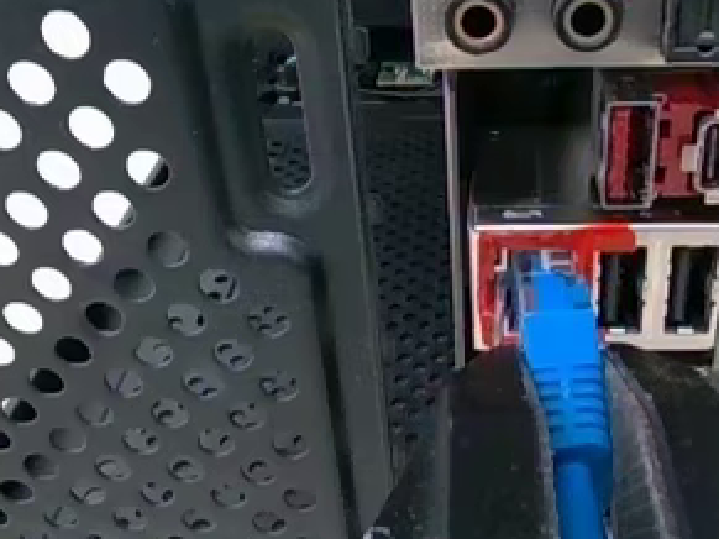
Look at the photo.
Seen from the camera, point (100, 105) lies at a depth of 4.5 in.
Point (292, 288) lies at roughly 4.9 in from the camera.
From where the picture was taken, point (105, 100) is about 4.5 in away.
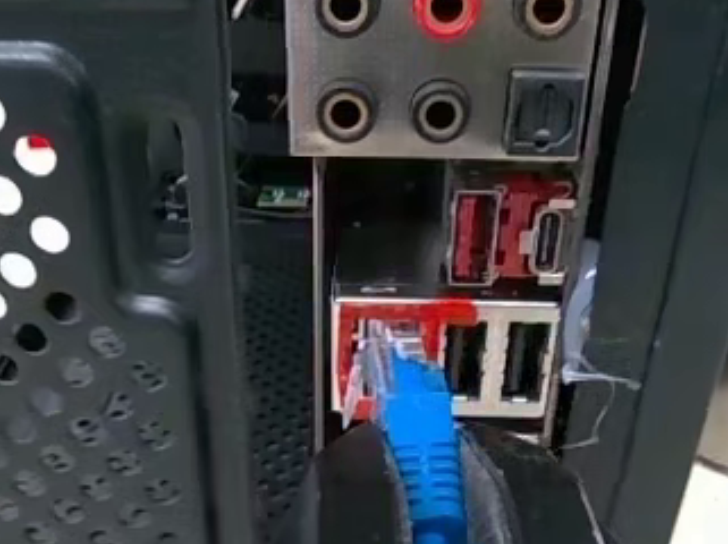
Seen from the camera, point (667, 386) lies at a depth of 5.2 in.
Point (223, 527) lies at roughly 5.6 in from the camera.
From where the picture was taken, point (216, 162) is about 4.6 in away.
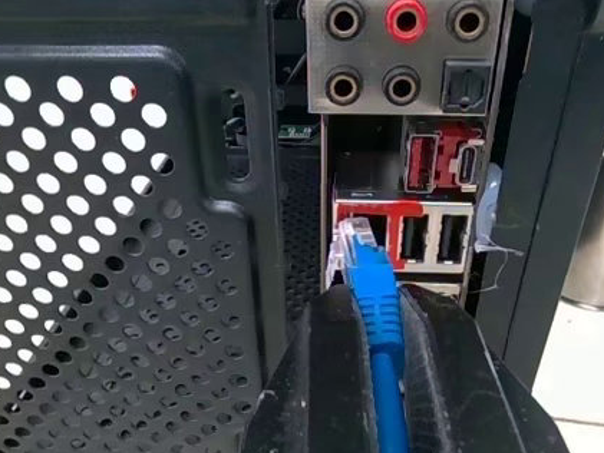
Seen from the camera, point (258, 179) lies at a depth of 5.0 in.
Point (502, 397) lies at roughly 2.6 in from the camera.
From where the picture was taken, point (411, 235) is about 5.3 in away.
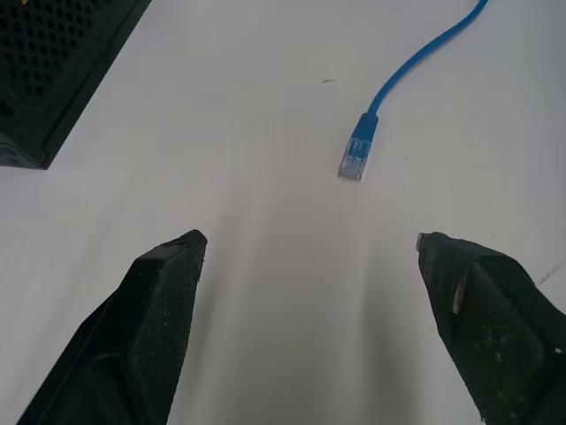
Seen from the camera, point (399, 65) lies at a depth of 8.3 in.
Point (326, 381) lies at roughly 5.2 in from the camera.
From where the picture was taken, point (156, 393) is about 2.7 in away.
